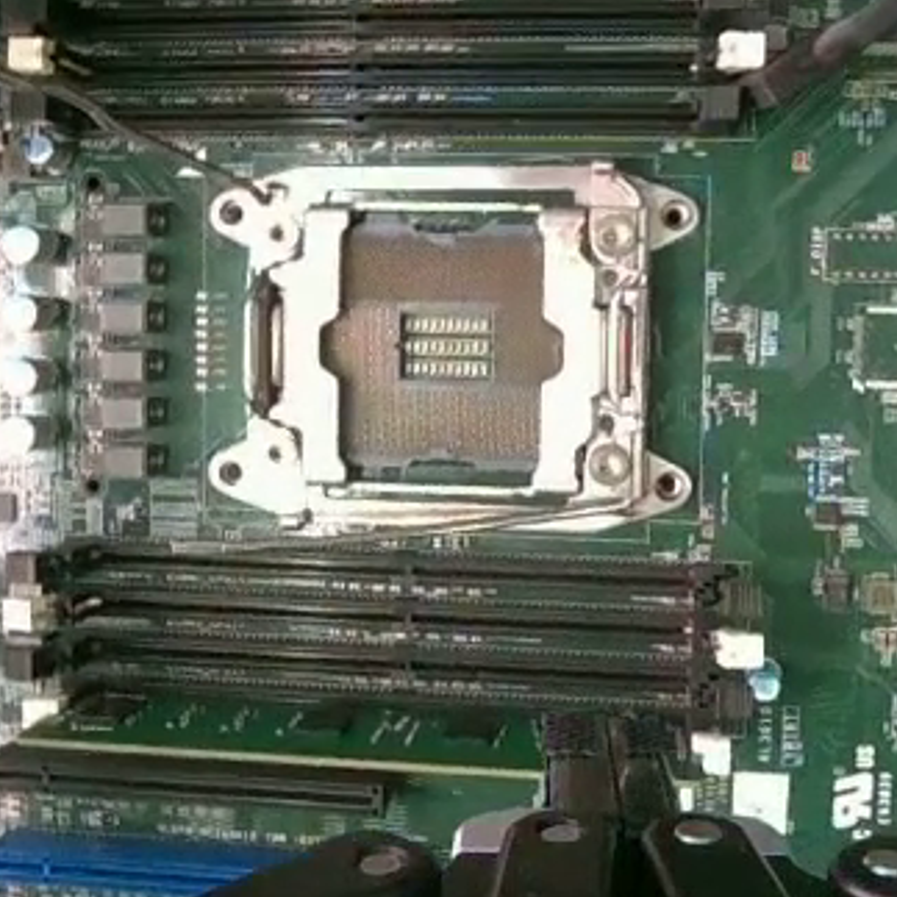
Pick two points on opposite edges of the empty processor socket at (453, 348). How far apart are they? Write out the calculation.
Real size ≈ 8.3 cm
Edge pixels: (248, 348), (645, 348)
Size in the image = 645 - 248 = 397 px
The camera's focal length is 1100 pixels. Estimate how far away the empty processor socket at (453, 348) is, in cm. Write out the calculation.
Distance from the camera = focal length · real size / size in the image = 1100 · 8.3 / 397 = 23.0 cm
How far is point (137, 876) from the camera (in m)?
0.237
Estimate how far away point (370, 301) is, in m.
0.230
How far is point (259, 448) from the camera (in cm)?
23.2
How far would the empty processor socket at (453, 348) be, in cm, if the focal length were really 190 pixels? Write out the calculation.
Distance from the camera = focal length · real size / size in the image = 190 · 8.3 / 397 = 4.0 cm
